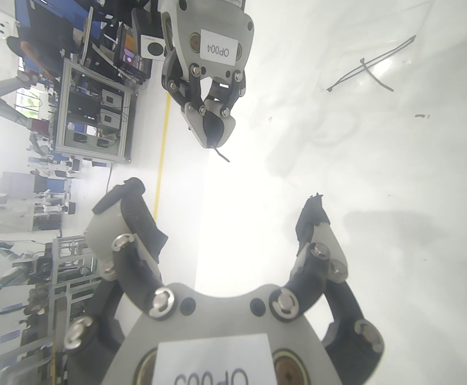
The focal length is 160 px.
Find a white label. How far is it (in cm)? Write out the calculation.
Pixel: (242, 360)
Opposite edges: (157, 359), (271, 359)
Span in pixels = 271 - 157 = 114 px
Actual span ≈ 3.4 cm
Distance = focal length · actual span / span in pixels = 160 · 3.4 / 114 = 4.8 cm
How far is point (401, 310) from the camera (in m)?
0.20
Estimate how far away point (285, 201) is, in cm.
30.6
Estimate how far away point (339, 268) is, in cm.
8.4
